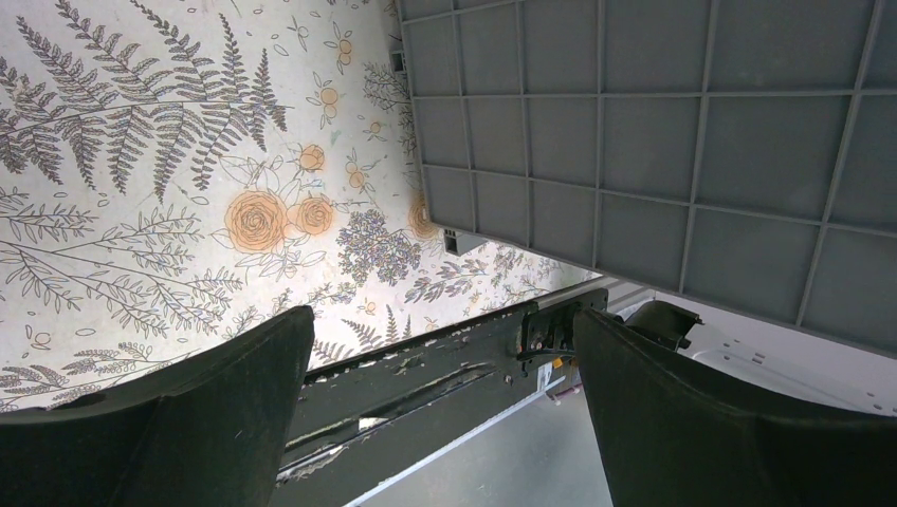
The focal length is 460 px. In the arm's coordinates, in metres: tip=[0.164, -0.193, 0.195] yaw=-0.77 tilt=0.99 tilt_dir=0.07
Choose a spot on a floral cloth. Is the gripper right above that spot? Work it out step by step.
Floral cloth: at (213, 201)
Where the gripper would land: (228, 246)
Error right in the picture ≈ -0.006 m
Error up in the picture ≈ 0.028 m
Picture right, in the arm's axes = (cos(yaw), sin(yaw)) = (cos(-0.77), sin(-0.77)) = (0.718, -0.696)
Picture up, in the arm's axes = (-sin(yaw), cos(yaw)) = (0.696, 0.718)
Move = error right × picture right + error up × picture up = -0.006 × (0.718, -0.696) + 0.028 × (0.696, 0.718) = (0.015, 0.024) m
Goal = tip + move = (0.164, -0.193) + (0.015, 0.024) = (0.179, -0.169) m
Distance to move = √(0.015² + 0.024²) = 0.028 m
Lined up (within 0.02 m)? 0.028 ≥ 0.02, so no
